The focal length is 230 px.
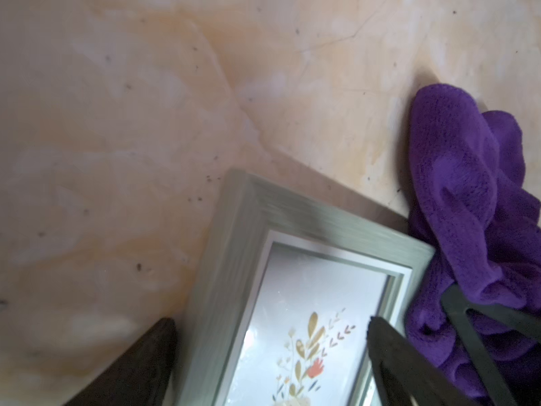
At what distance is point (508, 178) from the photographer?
0.600 ft

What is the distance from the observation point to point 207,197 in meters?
0.096

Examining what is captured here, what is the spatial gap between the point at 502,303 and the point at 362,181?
0.102 m

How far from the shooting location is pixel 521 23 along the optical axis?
19.3 centimetres

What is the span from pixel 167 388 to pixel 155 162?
0.266ft

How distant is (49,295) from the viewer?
7.7 centimetres

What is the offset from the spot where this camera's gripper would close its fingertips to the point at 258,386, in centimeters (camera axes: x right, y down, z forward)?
(-0.6, 3.7, 1.9)

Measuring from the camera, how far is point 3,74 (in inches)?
2.50

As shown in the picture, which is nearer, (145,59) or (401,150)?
(145,59)

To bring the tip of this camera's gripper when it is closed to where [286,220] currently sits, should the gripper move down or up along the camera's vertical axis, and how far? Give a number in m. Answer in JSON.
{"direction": "up", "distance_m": 0.043}

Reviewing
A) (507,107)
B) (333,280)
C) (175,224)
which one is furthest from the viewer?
(507,107)

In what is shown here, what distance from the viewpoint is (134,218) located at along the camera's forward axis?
0.085 metres

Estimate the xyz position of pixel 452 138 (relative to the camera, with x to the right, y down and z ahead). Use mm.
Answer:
(103, -34, 129)

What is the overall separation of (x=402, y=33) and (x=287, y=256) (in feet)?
0.451

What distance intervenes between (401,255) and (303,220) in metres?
0.076

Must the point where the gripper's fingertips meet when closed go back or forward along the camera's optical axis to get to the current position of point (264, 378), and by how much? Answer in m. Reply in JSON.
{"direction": "forward", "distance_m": 0.020}

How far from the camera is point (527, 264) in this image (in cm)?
14.3

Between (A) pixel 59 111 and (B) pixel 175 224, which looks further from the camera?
(B) pixel 175 224

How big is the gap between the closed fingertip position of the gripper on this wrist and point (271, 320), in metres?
0.016

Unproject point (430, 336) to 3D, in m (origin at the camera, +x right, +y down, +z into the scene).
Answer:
(0.104, 0.081, 0.148)

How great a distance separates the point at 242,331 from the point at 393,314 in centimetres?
10.6

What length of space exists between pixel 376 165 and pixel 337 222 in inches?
2.24

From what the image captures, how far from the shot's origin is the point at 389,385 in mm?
82

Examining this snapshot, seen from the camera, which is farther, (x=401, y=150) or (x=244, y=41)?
(x=401, y=150)

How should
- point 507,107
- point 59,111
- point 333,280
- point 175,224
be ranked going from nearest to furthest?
point 59,111
point 175,224
point 333,280
point 507,107

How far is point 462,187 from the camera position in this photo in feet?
0.445

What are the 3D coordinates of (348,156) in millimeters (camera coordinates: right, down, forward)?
(44, -24, 128)
